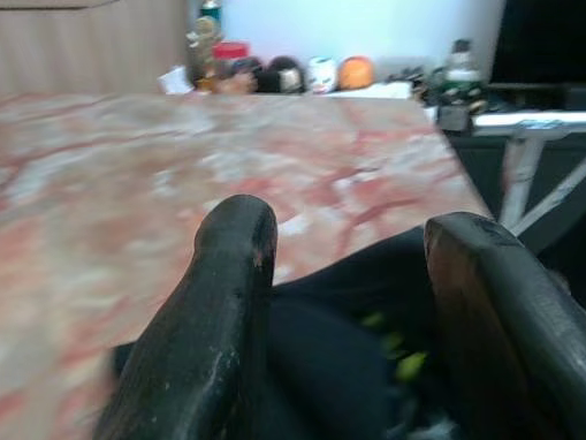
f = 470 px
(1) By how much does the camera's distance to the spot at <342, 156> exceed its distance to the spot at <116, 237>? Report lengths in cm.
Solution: 14.5 centimetres
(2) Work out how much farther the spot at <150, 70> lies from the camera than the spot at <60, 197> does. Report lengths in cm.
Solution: 51.7 centimetres
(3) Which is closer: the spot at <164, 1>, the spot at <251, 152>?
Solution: The spot at <251, 152>
